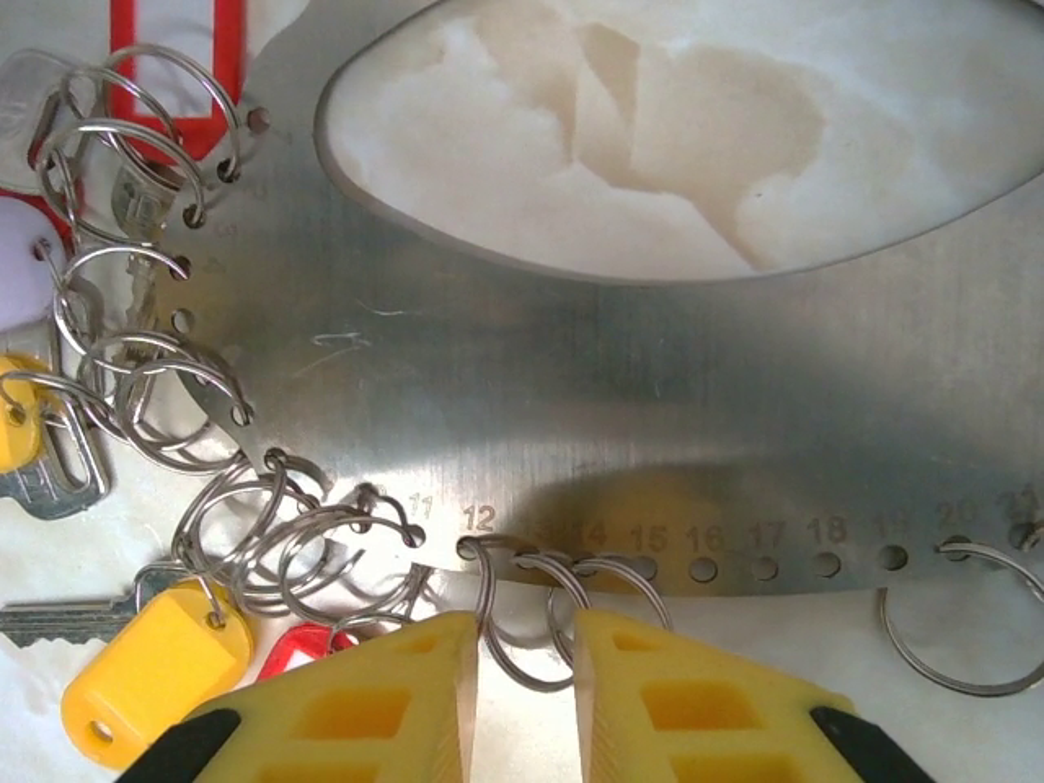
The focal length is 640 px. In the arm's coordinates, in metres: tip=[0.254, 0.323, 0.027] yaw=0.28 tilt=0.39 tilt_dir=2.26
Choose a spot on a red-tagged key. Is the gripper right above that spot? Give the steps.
Red-tagged key: pixel (302, 645)
Where the gripper would land: (542, 593)
Gap right in the picture ≈ -0.044 m
Gap up in the picture ≈ -0.011 m
Picture right, in the arm's axes = (cos(yaw), sin(yaw)) = (cos(0.28), sin(0.28)) = (0.961, 0.276)
Picture up, in the arm's axes = (-sin(yaw), cos(yaw)) = (-0.276, 0.961)
Move = gap right · picture right + gap up · picture up = -0.044 · (0.961, 0.276) + (-0.011) · (-0.276, 0.961) = (-0.039, -0.023) m
Target = tip + move = (0.254, 0.323) + (-0.039, -0.023) = (0.215, 0.300) m
Distance to move = √((-0.039)² + (-0.023)²) = 0.045 m
Lined up (within 0.02 m)? 0.045 ≥ 0.02, so no
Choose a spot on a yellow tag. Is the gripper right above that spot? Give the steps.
Yellow tag: pixel (168, 661)
Where the gripper would land: (542, 593)
Gap right in the picture ≈ -0.070 m
Gap up in the picture ≈ -0.015 m
Picture right, in the arm's axes = (cos(yaw), sin(yaw)) = (cos(0.28), sin(0.28)) = (0.961, 0.276)
Picture up, in the arm's axes = (-sin(yaw), cos(yaw)) = (-0.276, 0.961)
Move = gap right · picture right + gap up · picture up = -0.070 · (0.961, 0.276) + (-0.015) · (-0.276, 0.961) = (-0.063, -0.034) m
Target = tip + move = (0.254, 0.323) + (-0.063, -0.034) = (0.191, 0.289) m
Distance to move = √((-0.063)² + (-0.034)²) = 0.072 m
Lined up (within 0.02 m)? 0.072 ≥ 0.02, so no
